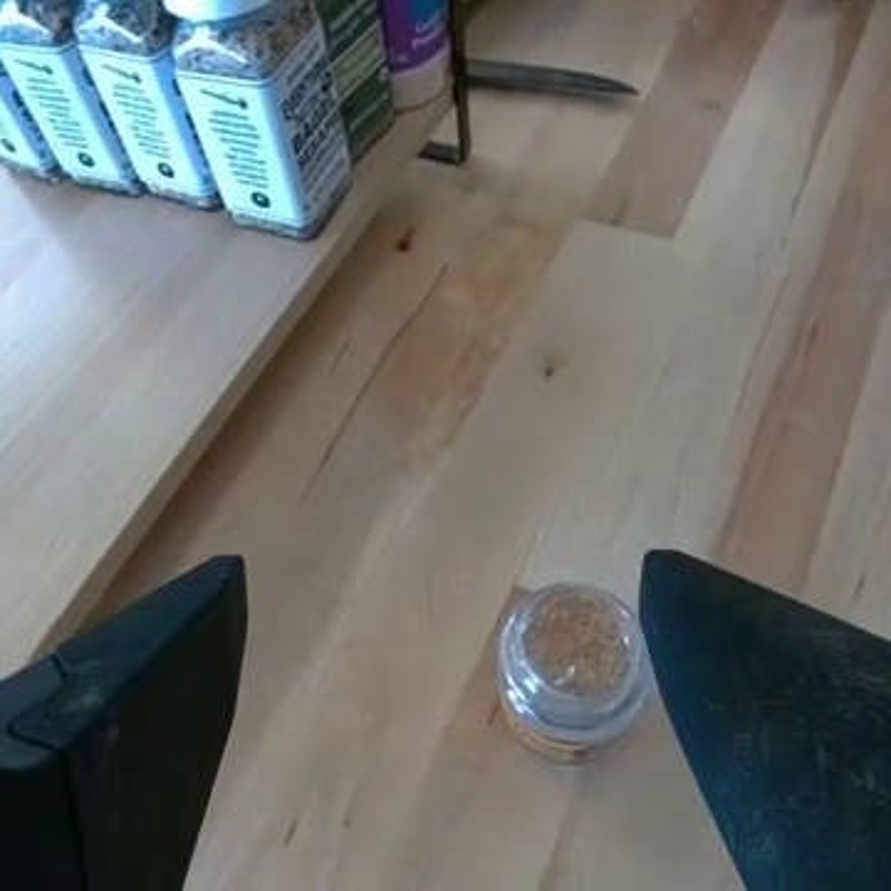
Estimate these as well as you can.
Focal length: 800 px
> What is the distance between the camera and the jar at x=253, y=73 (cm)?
26.7 centimetres
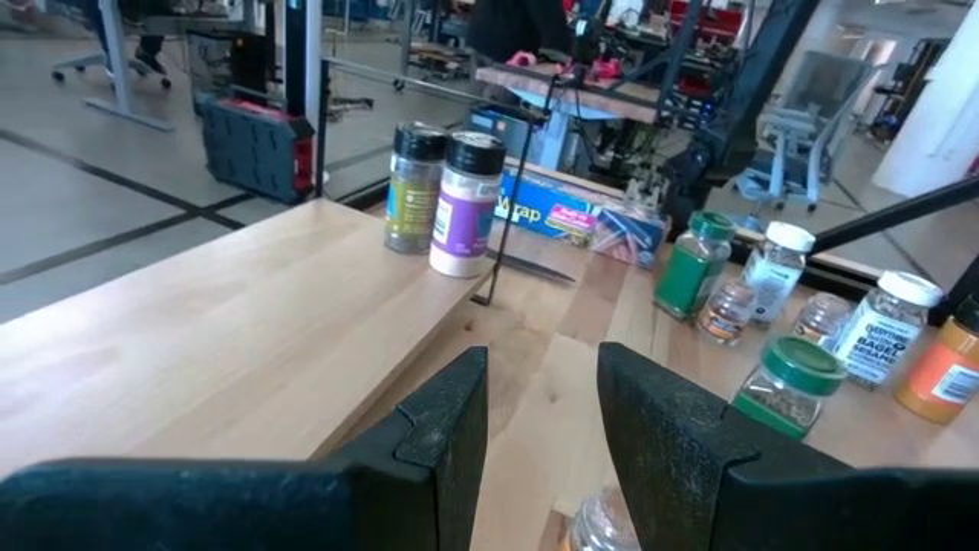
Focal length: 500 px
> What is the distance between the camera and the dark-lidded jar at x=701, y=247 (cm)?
47.7 centimetres
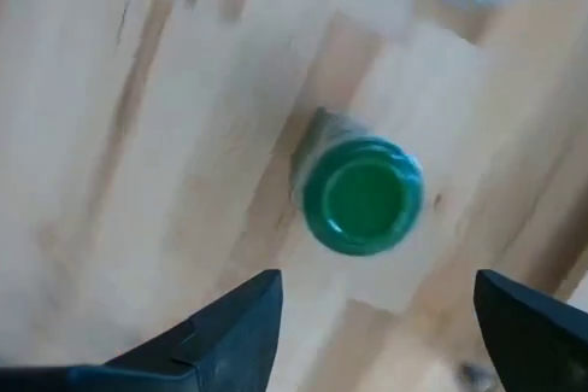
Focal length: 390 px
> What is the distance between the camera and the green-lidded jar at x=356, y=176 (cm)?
13.6 centimetres
